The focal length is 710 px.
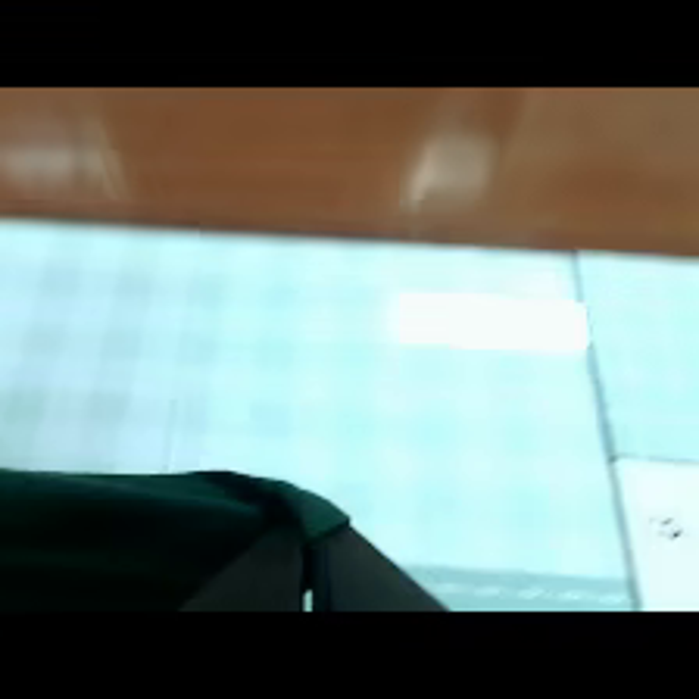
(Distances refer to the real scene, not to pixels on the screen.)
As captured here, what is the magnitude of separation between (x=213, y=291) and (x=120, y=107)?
0.645 ft

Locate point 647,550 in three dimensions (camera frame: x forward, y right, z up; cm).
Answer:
(62.9, 30.1, -14.2)

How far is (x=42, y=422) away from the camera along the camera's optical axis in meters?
0.675

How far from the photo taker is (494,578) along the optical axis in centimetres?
61.6

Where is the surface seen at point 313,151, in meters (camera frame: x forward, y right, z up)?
(0.706, 0.010, 0.234)

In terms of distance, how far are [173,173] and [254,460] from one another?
31.1cm

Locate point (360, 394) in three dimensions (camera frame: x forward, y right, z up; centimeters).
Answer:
(70.0, 5.6, -0.6)

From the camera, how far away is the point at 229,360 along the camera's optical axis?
71.3 centimetres

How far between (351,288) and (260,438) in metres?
0.196

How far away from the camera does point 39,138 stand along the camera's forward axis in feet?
2.327

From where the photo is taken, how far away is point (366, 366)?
715mm

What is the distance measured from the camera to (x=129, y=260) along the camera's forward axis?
77.0 cm

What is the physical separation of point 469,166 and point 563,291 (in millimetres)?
170

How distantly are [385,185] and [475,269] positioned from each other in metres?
0.135

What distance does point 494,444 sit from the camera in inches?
26.63

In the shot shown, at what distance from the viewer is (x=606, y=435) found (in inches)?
26.88

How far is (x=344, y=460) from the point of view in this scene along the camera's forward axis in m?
0.666

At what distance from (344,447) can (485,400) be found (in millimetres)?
148
